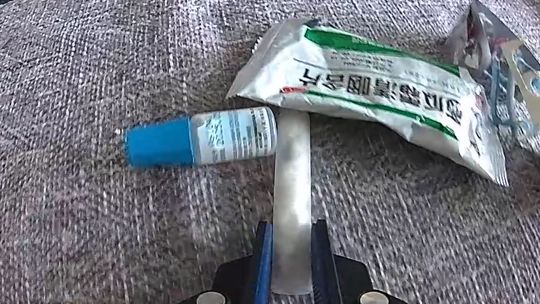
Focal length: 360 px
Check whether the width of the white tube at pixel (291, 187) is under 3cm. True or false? True
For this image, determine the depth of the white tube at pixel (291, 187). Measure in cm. Maybe 12.9cm.
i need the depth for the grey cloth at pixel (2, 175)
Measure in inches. The camera is 4.9in from the grey cloth at pixel (2, 175).
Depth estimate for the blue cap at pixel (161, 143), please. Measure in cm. Around 12.4cm.
